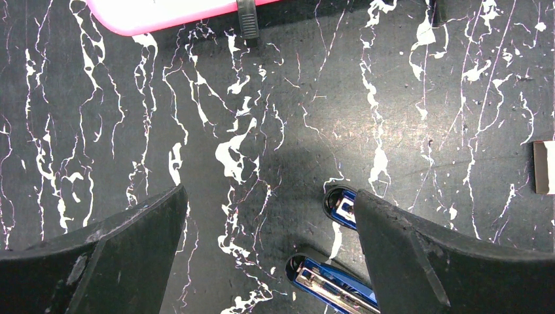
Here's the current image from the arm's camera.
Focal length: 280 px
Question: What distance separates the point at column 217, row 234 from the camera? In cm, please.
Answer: 25.4 centimeters

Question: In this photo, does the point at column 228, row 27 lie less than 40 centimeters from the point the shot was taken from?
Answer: yep

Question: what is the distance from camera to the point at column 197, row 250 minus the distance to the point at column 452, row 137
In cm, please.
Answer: 3.8 centimeters

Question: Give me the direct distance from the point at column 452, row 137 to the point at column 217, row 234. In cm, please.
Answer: 21.1 centimeters

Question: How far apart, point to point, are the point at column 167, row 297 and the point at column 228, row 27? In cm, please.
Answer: 25.3 centimeters

